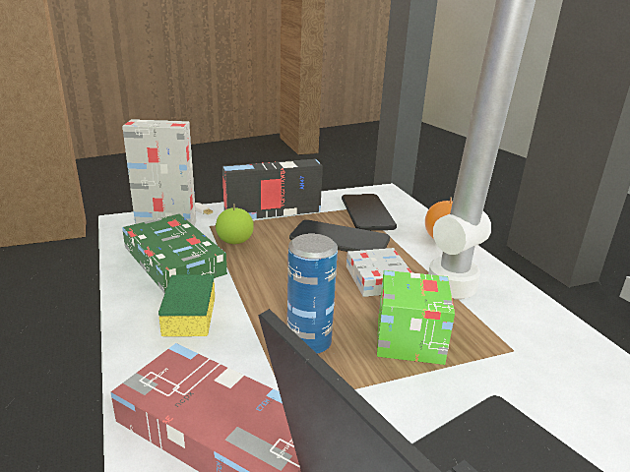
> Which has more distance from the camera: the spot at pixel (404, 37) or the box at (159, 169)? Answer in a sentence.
Of the box at (159, 169) and the spot at pixel (404, 37), the one farther from the camera is the spot at pixel (404, 37).
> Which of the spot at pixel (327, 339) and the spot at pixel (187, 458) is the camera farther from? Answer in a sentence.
From the camera's viewpoint, the farther of the spot at pixel (327, 339) and the spot at pixel (187, 458) is the spot at pixel (327, 339).
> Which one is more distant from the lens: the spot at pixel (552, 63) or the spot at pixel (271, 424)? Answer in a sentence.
Of the spot at pixel (552, 63) and the spot at pixel (271, 424), the one with the larger depth is the spot at pixel (552, 63).
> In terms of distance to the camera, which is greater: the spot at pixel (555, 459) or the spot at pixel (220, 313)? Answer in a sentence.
Of the spot at pixel (555, 459) and the spot at pixel (220, 313), the one sitting further away is the spot at pixel (220, 313).
